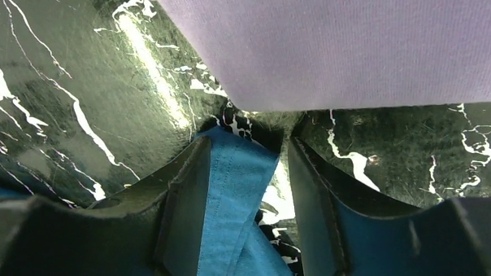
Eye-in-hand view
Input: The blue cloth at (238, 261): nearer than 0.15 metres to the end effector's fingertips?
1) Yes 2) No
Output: 1)
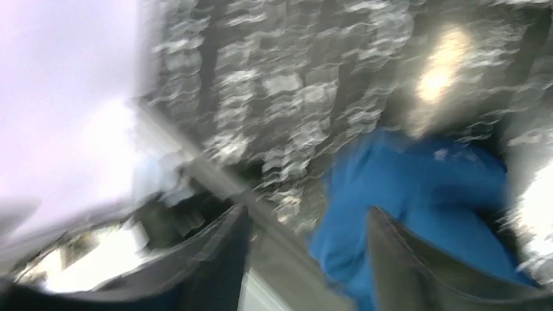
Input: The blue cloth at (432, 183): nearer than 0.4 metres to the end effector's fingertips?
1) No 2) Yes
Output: 2)
